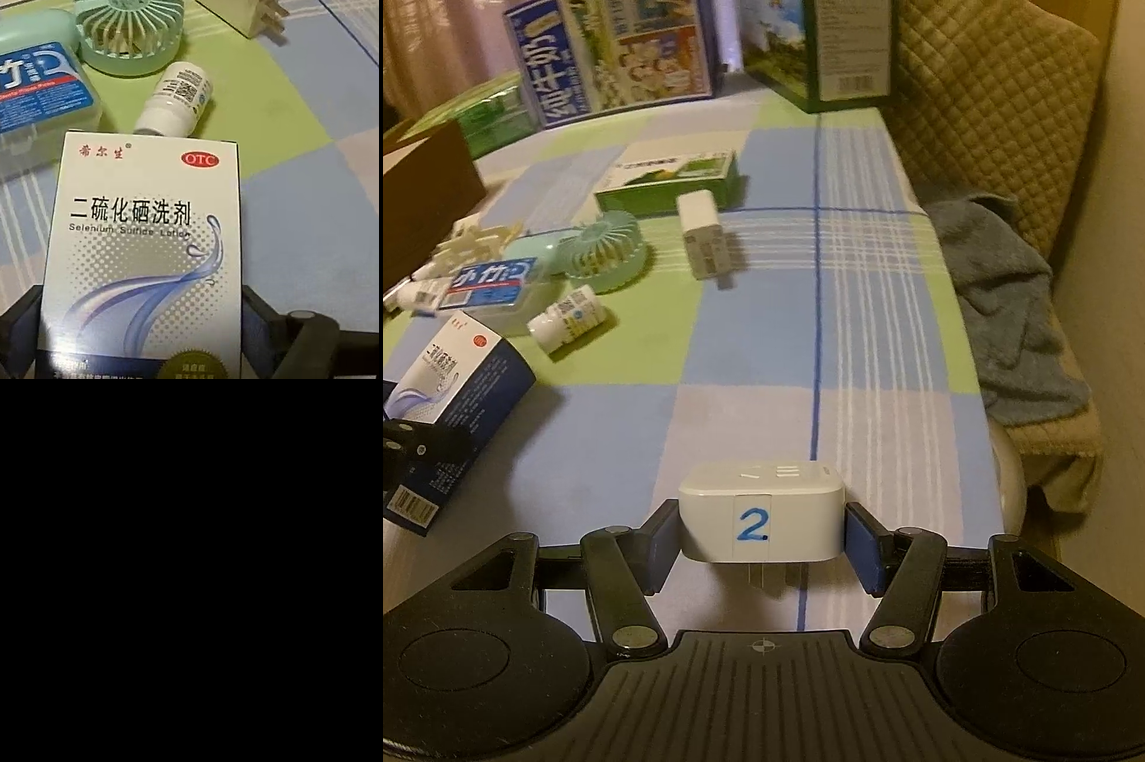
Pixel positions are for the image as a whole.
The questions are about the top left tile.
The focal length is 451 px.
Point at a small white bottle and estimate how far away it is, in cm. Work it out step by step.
Location: (175, 99)
Edge pixels: (152, 92), (200, 119)
Size in pixels = √((200 − 152)² + (119 − 92)²) = 55 px
True size ≈ 2.6 cm
Depth = focal length × true size ÷ size in pixels = 451 × 2.6 ÷ 55 = 21.3 cm
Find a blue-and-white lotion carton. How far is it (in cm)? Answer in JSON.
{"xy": [145, 261], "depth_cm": 13.4}
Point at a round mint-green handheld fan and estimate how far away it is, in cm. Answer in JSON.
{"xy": [129, 25], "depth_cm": 22.7}
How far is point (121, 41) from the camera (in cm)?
23.1
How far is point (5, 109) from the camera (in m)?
0.191
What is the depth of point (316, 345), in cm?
8.4
